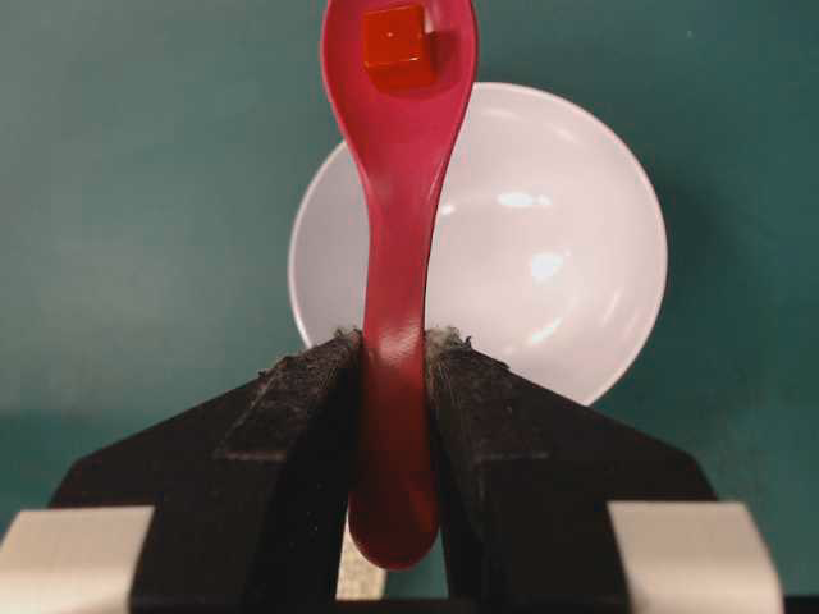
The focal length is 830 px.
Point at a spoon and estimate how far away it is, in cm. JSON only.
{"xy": [399, 133], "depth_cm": 15.9}
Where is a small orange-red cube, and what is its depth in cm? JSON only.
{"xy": [397, 41], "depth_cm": 15.4}
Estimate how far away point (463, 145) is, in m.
0.376
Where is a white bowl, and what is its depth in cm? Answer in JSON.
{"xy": [550, 261], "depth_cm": 37.6}
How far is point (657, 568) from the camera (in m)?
0.073
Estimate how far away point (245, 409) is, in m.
0.105
